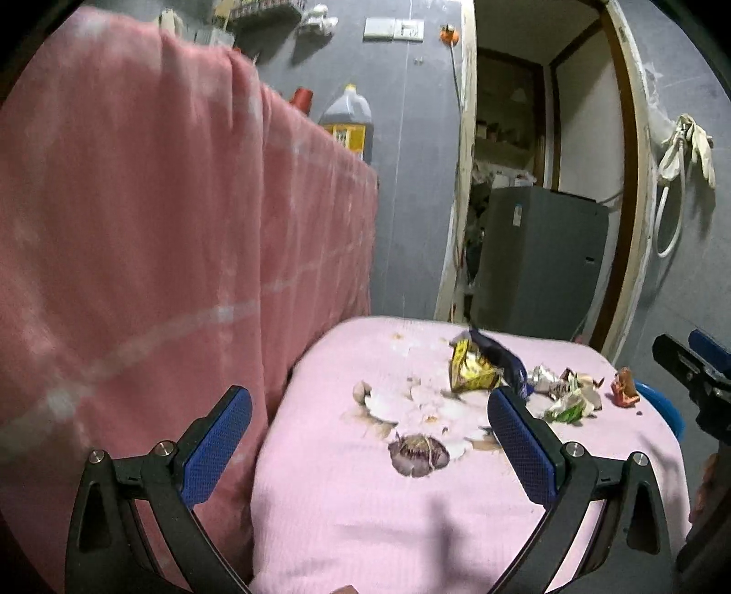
Question: Is the surface at (183,188) in excess of 200 millimetres from the lens? (Y/N)
Answer: N

Question: Is the surface at (482,416) in excess of 400 millimetres from the lens? (Y/N)
Answer: N

Question: Is the surface at (381,500) in excess of 330 millimetres from the lens? (Y/N)
Answer: N

Question: Is the surface at (499,411) in excess of 60 millimetres from the lens? (Y/N)
Answer: Y

Question: Is the surface at (342,486) in excess of 60 millimetres from the lens? (Y/N)
Answer: Y

Question: Is the surface at (457,411) in excess of 300 millimetres from the lens? (Y/N)
Answer: N

Question: Less than 3000 millimetres from the camera: is that where the surface at (472,225) is? (Y/N)
Answer: Y

